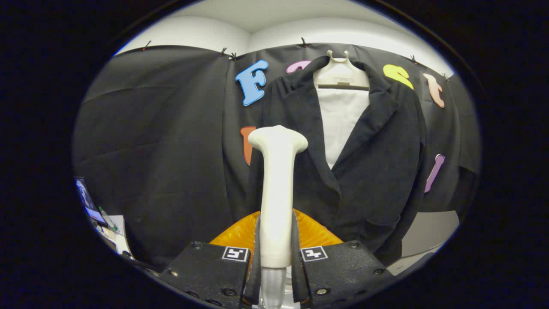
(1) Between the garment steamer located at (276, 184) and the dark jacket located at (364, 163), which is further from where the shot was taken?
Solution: The dark jacket
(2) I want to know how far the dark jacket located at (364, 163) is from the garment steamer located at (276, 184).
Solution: Around 195 mm
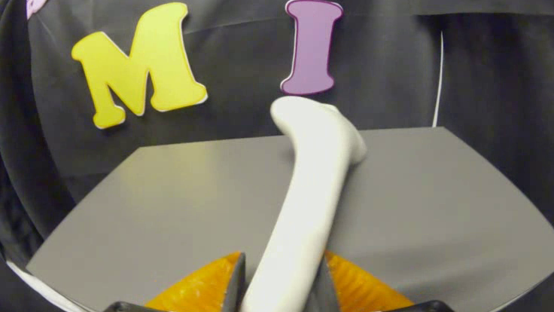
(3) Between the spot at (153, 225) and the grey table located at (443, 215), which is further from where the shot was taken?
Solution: The spot at (153, 225)
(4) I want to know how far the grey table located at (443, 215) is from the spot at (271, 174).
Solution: Around 166 mm
